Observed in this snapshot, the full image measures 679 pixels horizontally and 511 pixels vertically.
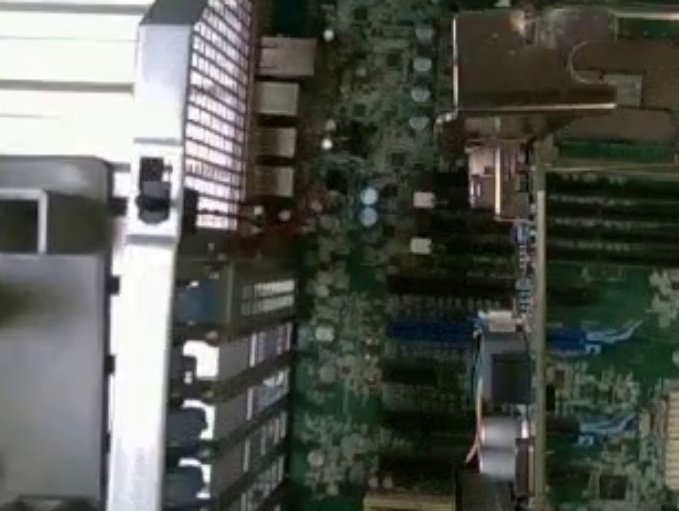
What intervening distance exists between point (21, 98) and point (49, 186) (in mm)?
49

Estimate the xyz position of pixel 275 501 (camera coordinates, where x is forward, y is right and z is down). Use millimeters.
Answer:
(388, -28, 108)

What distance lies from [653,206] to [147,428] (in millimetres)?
242

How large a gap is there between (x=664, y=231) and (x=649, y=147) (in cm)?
3.9

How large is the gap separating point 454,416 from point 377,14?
0.621 ft

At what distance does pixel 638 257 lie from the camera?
38.3cm

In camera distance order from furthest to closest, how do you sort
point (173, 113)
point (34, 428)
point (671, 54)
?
point (34, 428) → point (671, 54) → point (173, 113)

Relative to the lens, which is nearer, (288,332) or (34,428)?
(288,332)

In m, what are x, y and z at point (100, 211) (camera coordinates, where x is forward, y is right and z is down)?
(0.444, -0.117, -0.022)

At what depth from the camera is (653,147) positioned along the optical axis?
382mm

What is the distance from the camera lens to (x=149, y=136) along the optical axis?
265 millimetres

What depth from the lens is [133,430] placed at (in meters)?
0.264

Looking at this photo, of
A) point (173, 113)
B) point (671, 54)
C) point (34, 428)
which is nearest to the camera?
point (173, 113)

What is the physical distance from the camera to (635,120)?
0.383 metres

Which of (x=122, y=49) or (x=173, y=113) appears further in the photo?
(x=122, y=49)

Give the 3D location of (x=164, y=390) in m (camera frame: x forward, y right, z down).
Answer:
(0.263, -0.051, 0.040)

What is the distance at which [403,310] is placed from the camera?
401mm

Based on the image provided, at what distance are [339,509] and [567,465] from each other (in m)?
0.107

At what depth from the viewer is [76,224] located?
1.398 ft

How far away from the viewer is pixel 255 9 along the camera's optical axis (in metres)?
0.367

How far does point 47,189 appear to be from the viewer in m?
0.448

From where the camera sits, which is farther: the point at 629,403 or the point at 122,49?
the point at 122,49

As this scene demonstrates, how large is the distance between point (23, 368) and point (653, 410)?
0.305m
